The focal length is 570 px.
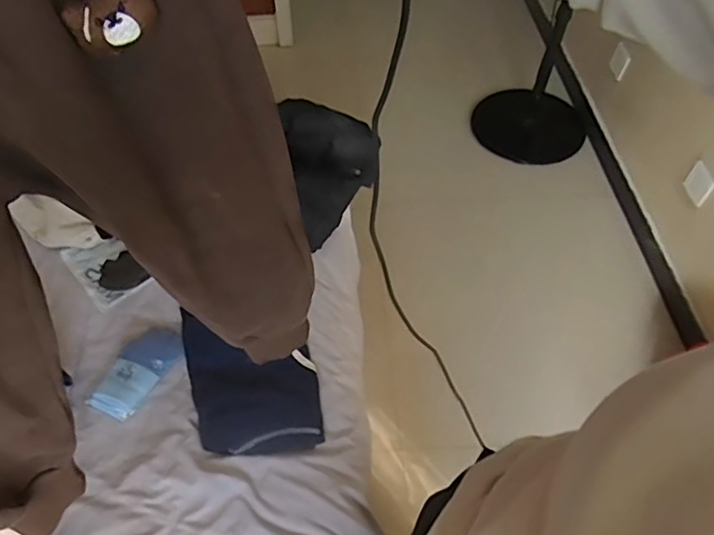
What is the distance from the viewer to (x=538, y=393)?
1938mm

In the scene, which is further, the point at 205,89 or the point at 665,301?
the point at 665,301

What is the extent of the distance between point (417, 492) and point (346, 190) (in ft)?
2.59

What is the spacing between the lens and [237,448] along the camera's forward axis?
84.5 centimetres

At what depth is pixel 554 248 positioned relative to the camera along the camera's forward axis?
1.98 m

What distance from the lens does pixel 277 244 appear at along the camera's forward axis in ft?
1.44

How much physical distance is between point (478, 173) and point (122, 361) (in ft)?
4.95

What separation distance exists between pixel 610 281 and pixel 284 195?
5.596ft

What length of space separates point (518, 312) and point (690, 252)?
56.6 centimetres

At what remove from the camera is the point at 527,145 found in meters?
2.11

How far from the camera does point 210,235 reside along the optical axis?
0.40 m

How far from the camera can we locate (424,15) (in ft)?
6.49

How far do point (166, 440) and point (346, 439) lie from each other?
274 millimetres

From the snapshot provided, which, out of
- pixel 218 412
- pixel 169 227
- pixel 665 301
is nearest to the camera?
pixel 169 227

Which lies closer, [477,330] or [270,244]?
[270,244]

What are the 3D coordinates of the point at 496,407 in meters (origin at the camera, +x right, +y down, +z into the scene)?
(0.463, 0.469, 1.952)

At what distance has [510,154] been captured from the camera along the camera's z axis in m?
2.11

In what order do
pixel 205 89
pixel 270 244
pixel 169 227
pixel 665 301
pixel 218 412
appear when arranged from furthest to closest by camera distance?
pixel 665 301, pixel 218 412, pixel 270 244, pixel 169 227, pixel 205 89

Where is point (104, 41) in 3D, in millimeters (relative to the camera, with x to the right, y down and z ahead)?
(-122, -110, 270)

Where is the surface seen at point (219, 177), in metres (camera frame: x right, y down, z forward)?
(-0.090, -0.059, 0.370)

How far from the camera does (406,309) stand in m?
2.02

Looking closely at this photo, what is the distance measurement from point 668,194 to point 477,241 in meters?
0.60

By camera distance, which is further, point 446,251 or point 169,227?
point 446,251
